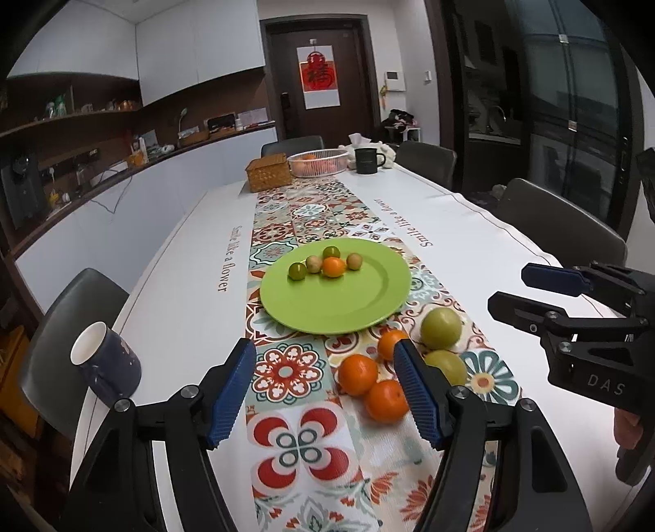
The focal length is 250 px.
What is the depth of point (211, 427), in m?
0.063
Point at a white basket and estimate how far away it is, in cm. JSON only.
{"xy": [330, 161], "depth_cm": 87.6}
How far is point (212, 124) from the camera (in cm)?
164.7
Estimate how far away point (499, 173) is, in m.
1.794
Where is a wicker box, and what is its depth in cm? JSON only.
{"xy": [267, 172], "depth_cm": 83.3}
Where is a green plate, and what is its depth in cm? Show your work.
Location: (351, 302)
Edges: (261, 300), (409, 272)
Size in pixels = sqrt((409 - 261)^2 + (300 - 272)^2) = 151 px
Actual size ≈ 21.1 cm
Depth = focal length * actual size / size in pixels = 250 * 21.1 / 151 = 34.9 cm
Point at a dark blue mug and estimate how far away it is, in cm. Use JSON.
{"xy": [119, 379], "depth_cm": 22.0}
